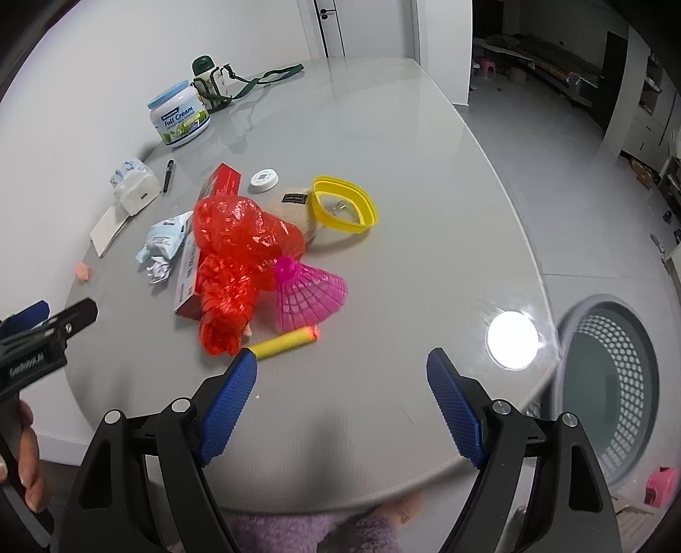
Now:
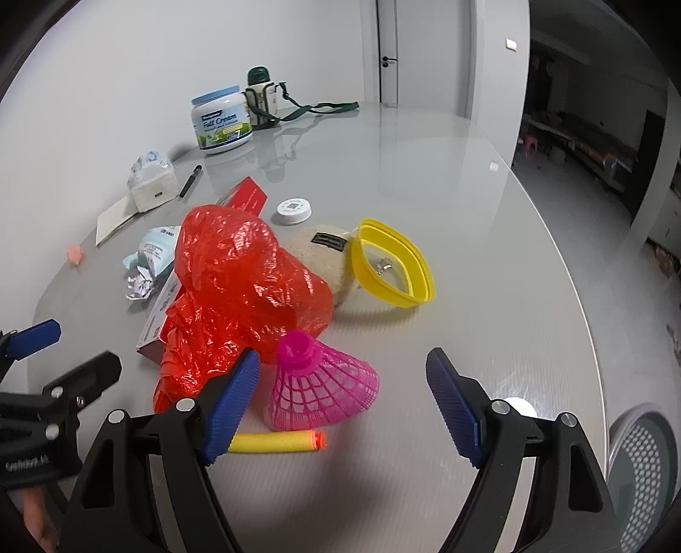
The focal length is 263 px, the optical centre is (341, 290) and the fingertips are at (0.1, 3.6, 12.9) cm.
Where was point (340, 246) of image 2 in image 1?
[303, 200]
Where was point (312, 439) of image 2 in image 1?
[309, 332]
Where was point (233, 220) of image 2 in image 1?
[230, 202]
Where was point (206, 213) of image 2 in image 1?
[211, 202]
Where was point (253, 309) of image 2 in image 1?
[255, 251]
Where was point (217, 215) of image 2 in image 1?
[219, 202]
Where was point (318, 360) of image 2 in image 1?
[300, 271]
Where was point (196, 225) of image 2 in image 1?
[206, 211]
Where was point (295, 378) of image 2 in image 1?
[288, 285]
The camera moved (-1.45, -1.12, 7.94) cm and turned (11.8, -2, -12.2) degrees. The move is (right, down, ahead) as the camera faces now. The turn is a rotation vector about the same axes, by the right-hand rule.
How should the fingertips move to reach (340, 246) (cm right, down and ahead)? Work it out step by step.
In image 1: (303, 200)
Lens distortion: too large to triangulate
Depth ≈ 19.1 cm
Right of the camera = (x - centre x) × depth / focal length = (340 - 341) × 19.1 / 263 = -0.1 cm
Down from the camera = (y - centre y) × depth / focal length = (246 - 290) × 19.1 / 263 = -3.2 cm
From the fingertips = (right, down, depth) - fingertips = (-0.1, -3.2, 19.1) - (0.1, 3.6, 12.9) = (-0.2, -6.8, 6.2) cm
Between the fingers? no
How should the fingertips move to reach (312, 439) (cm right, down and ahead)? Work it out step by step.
In image 1: (309, 332)
Lens distortion: too large to triangulate
Depth ≈ 13.0 cm
Right of the camera ≈ -1.7 cm
Down from the camera ≈ 8.4 cm
From the fingertips = (right, down, depth) - fingertips = (-1.7, 8.4, 13.0) - (0.1, 3.6, 12.9) = (-1.8, 4.8, 0.1) cm
Between the fingers? no
